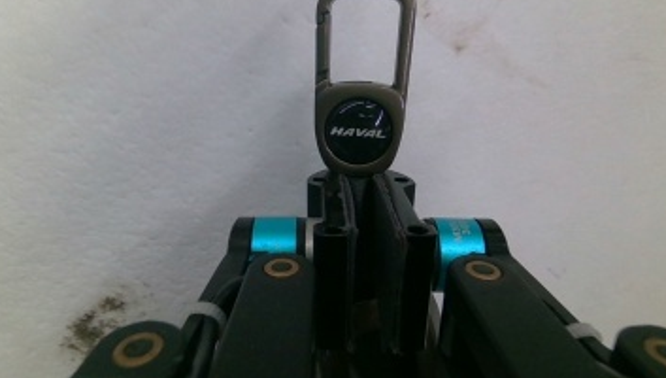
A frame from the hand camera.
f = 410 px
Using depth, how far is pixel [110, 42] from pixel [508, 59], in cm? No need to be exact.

approximately 13 centimeters

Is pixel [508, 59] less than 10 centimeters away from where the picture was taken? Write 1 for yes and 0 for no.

0

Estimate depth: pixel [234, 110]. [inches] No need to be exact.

approximately 5 inches

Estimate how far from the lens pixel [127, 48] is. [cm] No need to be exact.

approximately 12 centimeters

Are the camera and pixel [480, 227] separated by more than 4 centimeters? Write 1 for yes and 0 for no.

1

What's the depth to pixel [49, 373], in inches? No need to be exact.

approximately 5 inches

